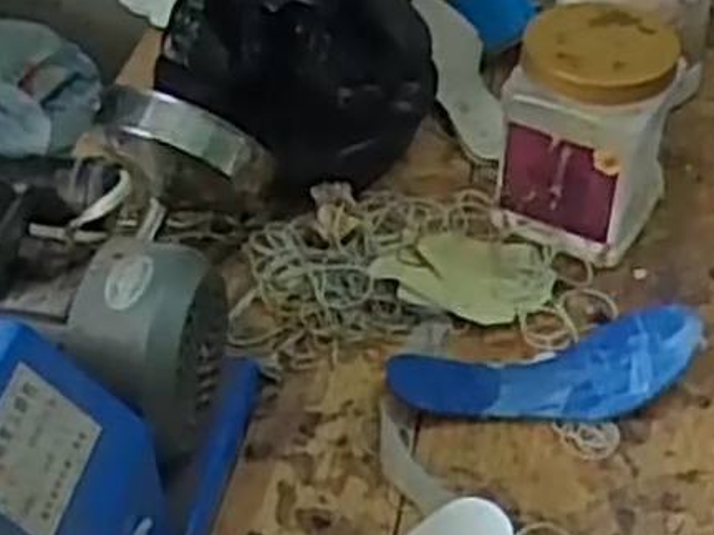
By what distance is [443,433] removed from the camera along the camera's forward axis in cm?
86.6

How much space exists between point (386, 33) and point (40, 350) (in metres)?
0.556

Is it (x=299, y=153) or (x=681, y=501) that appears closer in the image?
(x=681, y=501)

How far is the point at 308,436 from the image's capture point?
2.875 feet

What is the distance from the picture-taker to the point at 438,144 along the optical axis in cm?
112.2

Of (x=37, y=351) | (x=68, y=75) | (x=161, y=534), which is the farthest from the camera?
(x=68, y=75)

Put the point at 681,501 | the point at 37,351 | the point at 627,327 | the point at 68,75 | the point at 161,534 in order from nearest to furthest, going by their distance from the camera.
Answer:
the point at 37,351, the point at 161,534, the point at 681,501, the point at 627,327, the point at 68,75

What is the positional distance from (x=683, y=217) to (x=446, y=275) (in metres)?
0.228

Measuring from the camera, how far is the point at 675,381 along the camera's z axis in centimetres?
87.5

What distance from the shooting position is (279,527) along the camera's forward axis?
2.699 feet

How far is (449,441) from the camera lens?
2.825 feet

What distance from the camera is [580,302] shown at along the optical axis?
0.969m

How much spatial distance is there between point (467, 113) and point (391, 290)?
24.6 cm

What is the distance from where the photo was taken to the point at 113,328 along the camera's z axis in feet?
2.351

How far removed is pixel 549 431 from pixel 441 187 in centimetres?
29.2

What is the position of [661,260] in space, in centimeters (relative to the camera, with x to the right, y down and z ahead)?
(25.1, -0.5, 100.2)

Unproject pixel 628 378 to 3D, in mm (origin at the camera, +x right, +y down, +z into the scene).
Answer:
(196, 80, 880)

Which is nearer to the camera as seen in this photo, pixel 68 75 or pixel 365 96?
pixel 365 96

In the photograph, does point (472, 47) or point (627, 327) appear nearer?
point (627, 327)

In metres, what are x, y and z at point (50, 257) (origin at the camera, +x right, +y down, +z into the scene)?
(-0.187, -0.006, 0.745)

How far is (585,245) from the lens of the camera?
989 mm

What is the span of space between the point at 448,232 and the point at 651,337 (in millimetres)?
206

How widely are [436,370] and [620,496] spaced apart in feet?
0.531
